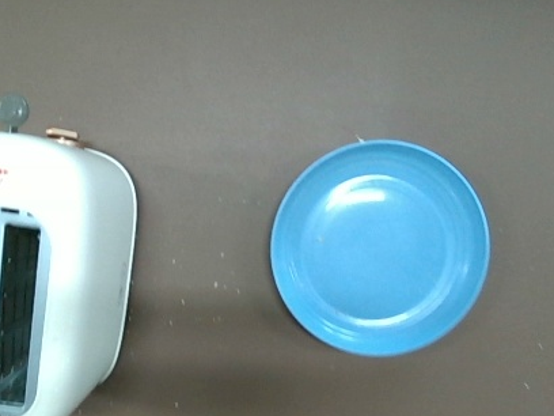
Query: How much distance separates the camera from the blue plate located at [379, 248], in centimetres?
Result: 51.1 centimetres.
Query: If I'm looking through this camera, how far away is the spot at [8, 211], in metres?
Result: 0.341 metres.
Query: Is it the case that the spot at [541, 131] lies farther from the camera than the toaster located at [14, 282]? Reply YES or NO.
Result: YES.
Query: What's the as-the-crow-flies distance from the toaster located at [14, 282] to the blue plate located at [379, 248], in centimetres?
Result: 32.4 centimetres.
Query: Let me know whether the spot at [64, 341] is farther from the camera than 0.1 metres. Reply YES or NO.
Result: YES.
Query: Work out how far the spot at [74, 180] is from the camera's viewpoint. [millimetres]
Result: 347 millimetres.
